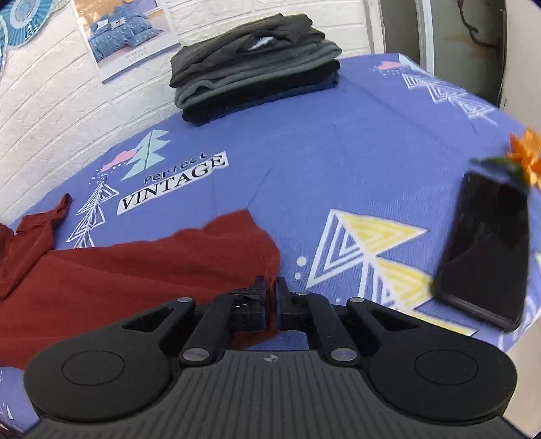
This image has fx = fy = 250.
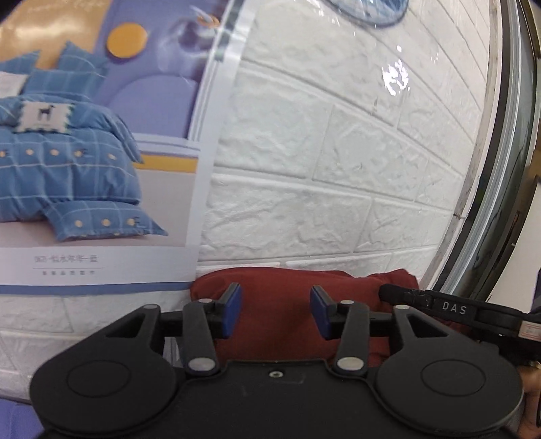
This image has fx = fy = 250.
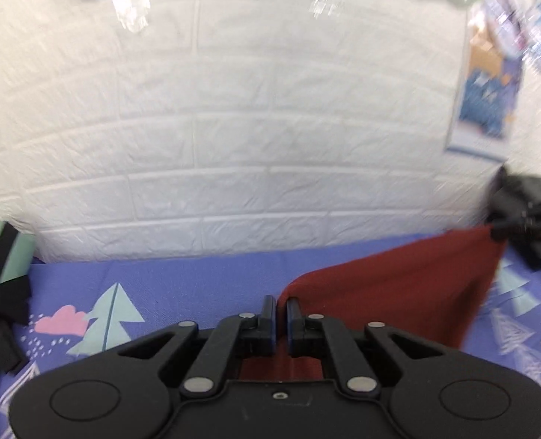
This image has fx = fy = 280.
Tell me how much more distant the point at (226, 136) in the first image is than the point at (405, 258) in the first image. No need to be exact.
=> About 19 centimeters further away.
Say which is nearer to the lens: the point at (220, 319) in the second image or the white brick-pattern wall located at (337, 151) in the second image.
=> The point at (220, 319) in the second image is nearer the lens.
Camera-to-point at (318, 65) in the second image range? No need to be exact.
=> It's about 15 centimeters away.
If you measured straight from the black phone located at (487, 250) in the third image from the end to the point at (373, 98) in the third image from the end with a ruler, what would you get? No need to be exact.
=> Estimated: 28 centimeters.
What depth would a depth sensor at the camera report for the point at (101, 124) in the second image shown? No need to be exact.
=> Around 10 centimeters.
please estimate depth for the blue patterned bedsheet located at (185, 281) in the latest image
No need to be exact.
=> It's about 32 centimeters away.
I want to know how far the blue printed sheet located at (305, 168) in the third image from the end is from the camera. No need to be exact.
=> It's roughly 24 centimeters from the lens.
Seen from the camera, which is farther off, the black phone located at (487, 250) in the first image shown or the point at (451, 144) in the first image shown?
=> It would be the point at (451, 144) in the first image shown.
